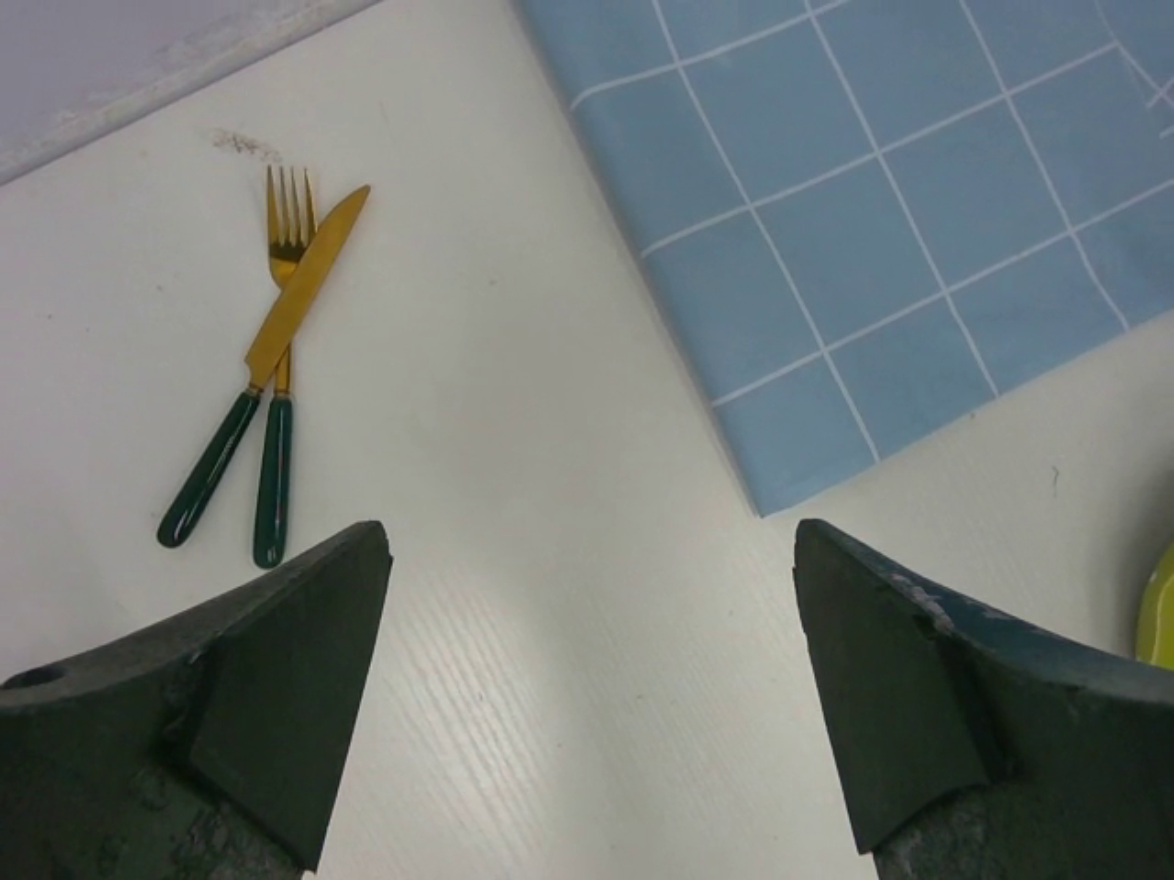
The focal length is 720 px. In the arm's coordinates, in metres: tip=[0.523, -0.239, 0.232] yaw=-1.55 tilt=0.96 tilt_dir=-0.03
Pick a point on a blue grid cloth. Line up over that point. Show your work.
Blue grid cloth: pixel (894, 206)
Going straight down, the gripper lands at: (562, 511)
Error right in the image ≈ 0.177 m
Error up in the image ≈ 0.159 m
Image right, in the arm's axes = (cos(yaw), sin(yaw)) = (cos(-1.55), sin(-1.55)) = (0.021, -1.000)
Image up, in the arm's axes = (-sin(yaw), cos(yaw)) = (1.000, 0.021)
Move = error right * image right + error up * image up = 0.177 * (0.021, -1.000) + 0.159 * (1.000, 0.021) = (0.163, -0.174) m
Target = tip + move = (0.523, -0.239) + (0.163, -0.174) = (0.686, -0.413) m
Length of the move = sqrt(0.163^2 + (-0.174)^2) = 0.238 m
Already lined up (within 0.02 m)? 0.238 >= 0.02, so no
